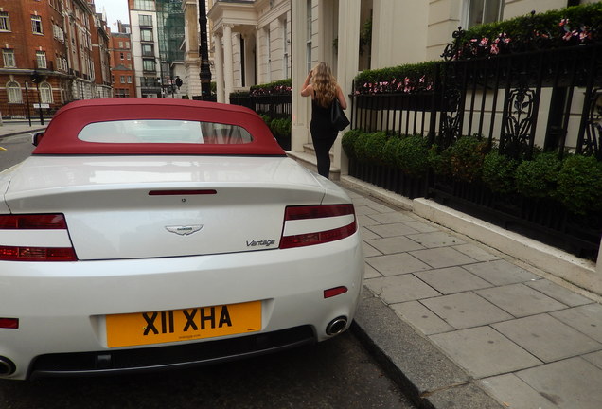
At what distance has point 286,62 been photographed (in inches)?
622

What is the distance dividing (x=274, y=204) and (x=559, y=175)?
8.62 feet

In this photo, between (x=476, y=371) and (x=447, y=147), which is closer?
(x=476, y=371)

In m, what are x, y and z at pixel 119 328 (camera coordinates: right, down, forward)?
(-0.77, 0.52, 1.82)

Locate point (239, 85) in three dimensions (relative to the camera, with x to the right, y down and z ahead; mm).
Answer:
(-3249, -6225, 22391)

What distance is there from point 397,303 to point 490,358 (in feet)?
2.74

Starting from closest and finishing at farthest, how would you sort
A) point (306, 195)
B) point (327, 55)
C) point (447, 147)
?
point (306, 195), point (447, 147), point (327, 55)

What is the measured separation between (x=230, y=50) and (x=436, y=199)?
16.7 metres

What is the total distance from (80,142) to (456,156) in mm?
3710

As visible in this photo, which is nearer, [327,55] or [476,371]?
[476,371]

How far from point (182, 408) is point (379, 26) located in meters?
8.23

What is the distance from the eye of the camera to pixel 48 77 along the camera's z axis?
49.1 meters

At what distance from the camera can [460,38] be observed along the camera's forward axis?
482 centimetres

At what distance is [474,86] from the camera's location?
4676 mm

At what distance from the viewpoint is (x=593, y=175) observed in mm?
3230

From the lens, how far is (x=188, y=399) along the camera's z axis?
89.4 inches

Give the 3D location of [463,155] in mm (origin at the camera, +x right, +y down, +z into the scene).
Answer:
(1764, -530, 4645)

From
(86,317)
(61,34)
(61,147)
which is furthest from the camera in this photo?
(61,34)

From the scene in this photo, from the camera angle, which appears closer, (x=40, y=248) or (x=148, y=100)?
(x=40, y=248)

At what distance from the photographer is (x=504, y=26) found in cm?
418

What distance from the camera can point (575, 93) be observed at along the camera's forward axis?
4711 millimetres

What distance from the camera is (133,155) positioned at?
2688 mm

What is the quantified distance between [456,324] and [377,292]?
69 cm
